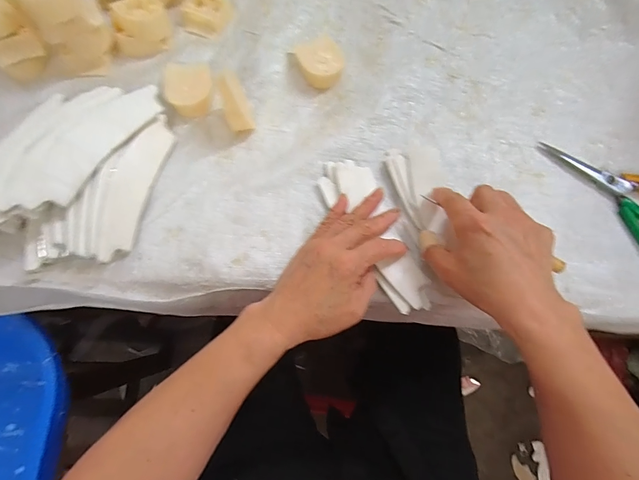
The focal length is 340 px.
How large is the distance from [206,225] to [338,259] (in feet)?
0.474

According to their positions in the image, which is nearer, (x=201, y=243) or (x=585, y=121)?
(x=201, y=243)

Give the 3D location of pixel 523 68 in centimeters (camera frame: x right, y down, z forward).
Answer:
(24.8, -20.9, 40.8)

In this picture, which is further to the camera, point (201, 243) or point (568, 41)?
point (568, 41)

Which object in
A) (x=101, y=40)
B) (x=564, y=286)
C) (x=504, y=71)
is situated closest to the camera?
(x=564, y=286)

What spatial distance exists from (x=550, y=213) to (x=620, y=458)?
0.222 m

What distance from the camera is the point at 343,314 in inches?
10.53

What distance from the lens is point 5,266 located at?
0.312 meters

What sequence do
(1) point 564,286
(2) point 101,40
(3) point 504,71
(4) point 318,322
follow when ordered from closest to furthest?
(4) point 318,322 < (1) point 564,286 < (2) point 101,40 < (3) point 504,71

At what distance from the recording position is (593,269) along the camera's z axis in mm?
325

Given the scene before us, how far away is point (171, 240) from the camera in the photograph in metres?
0.322

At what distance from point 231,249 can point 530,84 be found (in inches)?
15.71

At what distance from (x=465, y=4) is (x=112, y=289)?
1.764 feet

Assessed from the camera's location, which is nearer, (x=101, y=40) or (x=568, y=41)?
(x=101, y=40)

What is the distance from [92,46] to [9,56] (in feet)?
0.298

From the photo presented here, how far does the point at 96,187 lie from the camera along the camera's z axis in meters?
0.301

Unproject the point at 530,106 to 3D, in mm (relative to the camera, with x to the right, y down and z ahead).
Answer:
(246, -155, 391)

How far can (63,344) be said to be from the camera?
0.910 meters

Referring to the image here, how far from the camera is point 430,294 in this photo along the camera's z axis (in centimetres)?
31.4

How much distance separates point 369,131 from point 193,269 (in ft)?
0.765

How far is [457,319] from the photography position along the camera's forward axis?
0.351 m

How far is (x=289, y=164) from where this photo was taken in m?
0.355

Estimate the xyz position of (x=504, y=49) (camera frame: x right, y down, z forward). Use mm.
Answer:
(228, -234, 414)
